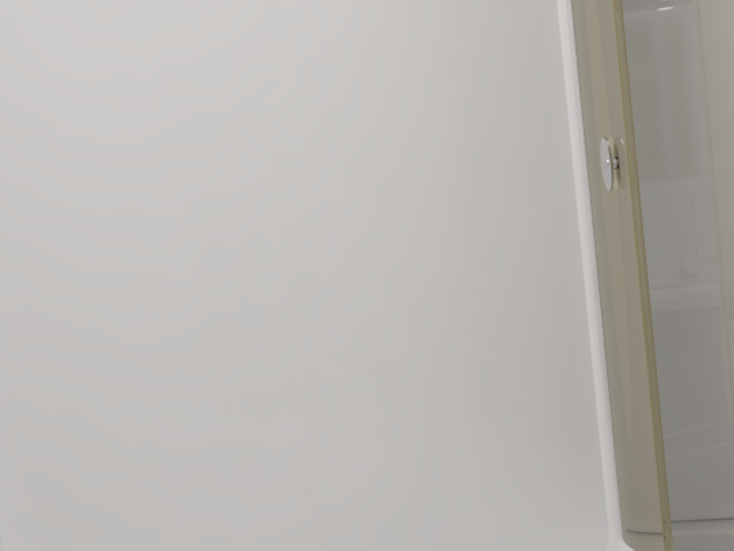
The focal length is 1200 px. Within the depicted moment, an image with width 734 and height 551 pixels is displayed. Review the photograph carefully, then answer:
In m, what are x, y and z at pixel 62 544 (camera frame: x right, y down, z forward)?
(-0.84, 0.74, 3.27)

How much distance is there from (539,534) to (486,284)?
2.11 feet

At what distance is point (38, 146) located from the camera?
10.5 feet

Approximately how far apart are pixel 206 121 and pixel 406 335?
76 centimetres

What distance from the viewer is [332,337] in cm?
309

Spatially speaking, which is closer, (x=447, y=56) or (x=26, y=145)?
(x=447, y=56)

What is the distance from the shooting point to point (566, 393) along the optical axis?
301 cm

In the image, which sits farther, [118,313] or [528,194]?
[118,313]

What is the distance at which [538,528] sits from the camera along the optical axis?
120 inches

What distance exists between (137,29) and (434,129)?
82 centimetres

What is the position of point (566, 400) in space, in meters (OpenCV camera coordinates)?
(0.49, 0.31, 3.01)

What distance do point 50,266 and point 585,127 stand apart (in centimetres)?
149

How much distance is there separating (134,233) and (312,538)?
0.93 metres

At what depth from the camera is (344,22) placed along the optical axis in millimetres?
3025

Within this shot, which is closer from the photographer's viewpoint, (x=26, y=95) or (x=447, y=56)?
(x=447, y=56)

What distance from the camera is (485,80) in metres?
2.98

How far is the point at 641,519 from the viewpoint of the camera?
2.50m

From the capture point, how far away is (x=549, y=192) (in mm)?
2974

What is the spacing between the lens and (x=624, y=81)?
2.35 metres

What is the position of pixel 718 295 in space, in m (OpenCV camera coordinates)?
(0.84, 0.05, 2.90)

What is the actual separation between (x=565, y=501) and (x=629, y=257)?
86 cm
